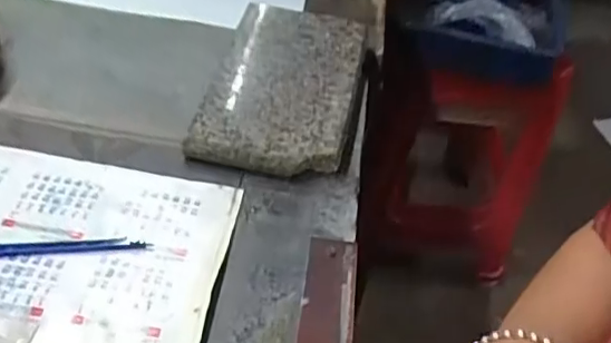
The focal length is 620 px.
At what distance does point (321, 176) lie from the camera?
54.2 cm

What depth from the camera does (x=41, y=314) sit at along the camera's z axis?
1.356 ft

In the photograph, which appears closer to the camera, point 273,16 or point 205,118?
point 205,118

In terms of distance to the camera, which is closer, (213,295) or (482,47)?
(213,295)

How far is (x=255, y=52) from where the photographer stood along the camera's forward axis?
2.128ft

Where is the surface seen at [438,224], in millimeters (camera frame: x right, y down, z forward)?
(278, 111, 1303)

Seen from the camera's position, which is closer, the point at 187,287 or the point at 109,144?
the point at 187,287

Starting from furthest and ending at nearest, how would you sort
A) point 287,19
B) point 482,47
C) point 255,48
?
point 482,47 > point 287,19 > point 255,48

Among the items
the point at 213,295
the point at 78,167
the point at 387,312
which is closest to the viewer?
the point at 213,295

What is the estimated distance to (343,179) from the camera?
546 millimetres

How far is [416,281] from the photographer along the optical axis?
137.4 centimetres

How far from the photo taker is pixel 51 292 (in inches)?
16.87

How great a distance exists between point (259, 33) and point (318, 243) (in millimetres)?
294

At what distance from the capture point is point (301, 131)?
21.90 inches

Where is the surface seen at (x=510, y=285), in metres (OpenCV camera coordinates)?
(0.458, 0.256, 1.399)

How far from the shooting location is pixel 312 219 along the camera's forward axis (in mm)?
507

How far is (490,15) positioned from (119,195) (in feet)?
2.358

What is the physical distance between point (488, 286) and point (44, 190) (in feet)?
3.637

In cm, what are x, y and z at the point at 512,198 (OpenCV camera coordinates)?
(38.4, 5.1, 116.9)

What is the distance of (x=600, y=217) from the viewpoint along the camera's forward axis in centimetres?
41.5

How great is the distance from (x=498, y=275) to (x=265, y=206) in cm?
99.6

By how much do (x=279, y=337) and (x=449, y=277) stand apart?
102.8cm

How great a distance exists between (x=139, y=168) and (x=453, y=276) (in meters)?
1.006
